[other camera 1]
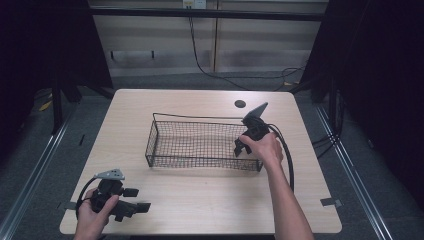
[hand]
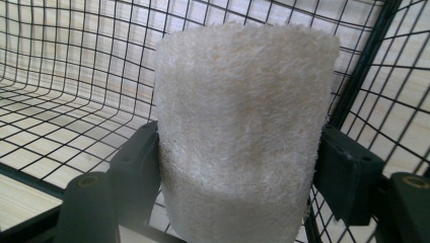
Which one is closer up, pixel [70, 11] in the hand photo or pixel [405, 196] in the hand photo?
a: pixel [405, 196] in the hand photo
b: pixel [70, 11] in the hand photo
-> a
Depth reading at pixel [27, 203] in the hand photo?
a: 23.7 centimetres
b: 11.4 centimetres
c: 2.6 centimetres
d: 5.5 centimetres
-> a
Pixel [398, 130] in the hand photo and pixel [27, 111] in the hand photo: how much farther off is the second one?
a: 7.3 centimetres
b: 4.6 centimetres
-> a
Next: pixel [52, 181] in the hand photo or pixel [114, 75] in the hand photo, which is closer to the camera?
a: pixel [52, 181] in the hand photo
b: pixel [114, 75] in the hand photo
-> b
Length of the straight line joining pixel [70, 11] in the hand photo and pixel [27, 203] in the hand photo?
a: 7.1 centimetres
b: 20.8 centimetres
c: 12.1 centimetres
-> b
